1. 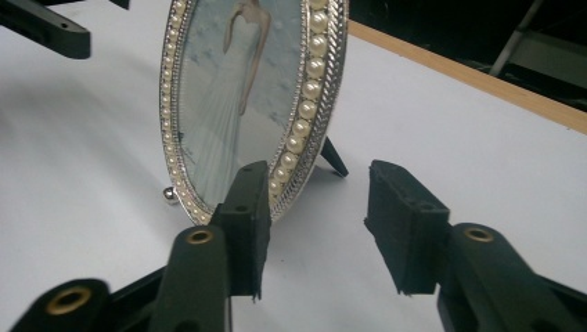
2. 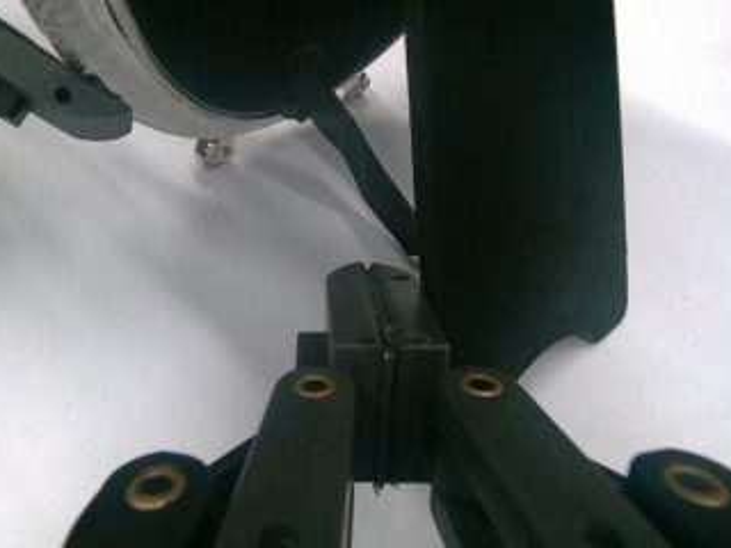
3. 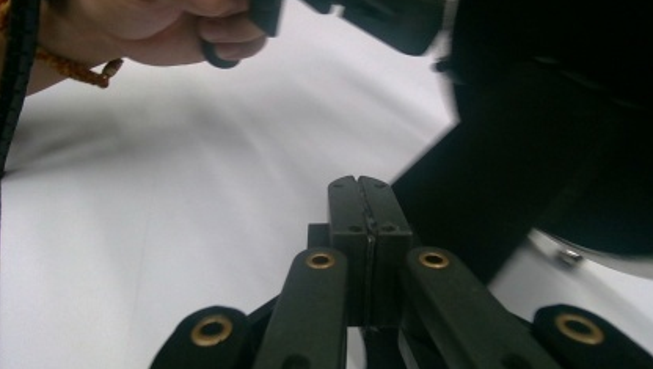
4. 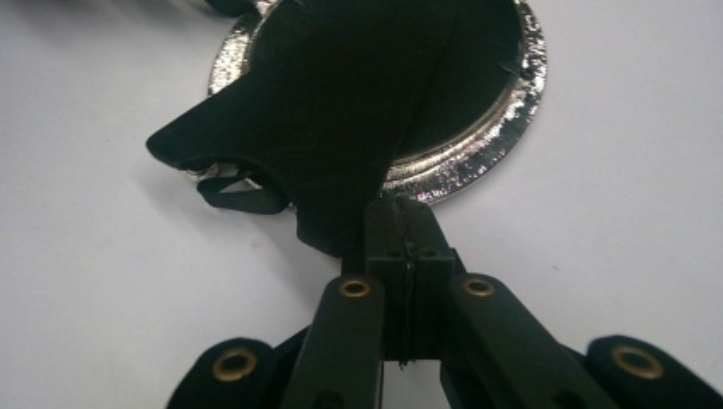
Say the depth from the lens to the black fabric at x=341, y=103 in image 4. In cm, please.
The camera is 12.3 centimeters from the black fabric at x=341, y=103 in image 4.
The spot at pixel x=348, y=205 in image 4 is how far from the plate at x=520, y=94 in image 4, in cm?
Around 8.6 centimeters, point to point.
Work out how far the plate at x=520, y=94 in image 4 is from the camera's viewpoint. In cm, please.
13.8 centimeters from the camera.
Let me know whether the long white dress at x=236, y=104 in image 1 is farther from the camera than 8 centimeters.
Yes
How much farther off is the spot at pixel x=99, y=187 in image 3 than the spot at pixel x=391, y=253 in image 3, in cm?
Just about 13.9 centimeters.
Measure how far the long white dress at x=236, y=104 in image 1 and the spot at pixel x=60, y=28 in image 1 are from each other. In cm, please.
Roughly 11.1 centimeters in a straight line.
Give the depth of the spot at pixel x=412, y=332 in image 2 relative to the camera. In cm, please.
Looks like 7.6 centimeters.
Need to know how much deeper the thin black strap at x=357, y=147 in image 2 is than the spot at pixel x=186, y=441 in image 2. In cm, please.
About 2.4 centimeters.
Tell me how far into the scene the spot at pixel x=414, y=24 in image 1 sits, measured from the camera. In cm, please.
About 163.9 centimeters from the camera.
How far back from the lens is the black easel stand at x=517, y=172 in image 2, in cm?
Roughly 10.8 centimeters.
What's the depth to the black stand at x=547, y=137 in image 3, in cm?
The black stand at x=547, y=137 in image 3 sits about 11.3 centimeters away.
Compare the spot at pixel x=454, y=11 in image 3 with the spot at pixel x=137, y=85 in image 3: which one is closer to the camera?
Closer: the spot at pixel x=454, y=11 in image 3
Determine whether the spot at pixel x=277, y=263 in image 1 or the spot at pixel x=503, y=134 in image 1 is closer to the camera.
the spot at pixel x=277, y=263 in image 1
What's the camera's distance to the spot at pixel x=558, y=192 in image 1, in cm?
About 25.2 centimeters from the camera.
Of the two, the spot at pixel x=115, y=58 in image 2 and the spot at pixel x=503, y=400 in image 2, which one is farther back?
That's the spot at pixel x=115, y=58 in image 2.
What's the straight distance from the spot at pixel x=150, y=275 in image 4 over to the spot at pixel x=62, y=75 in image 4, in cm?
~9.3 centimeters
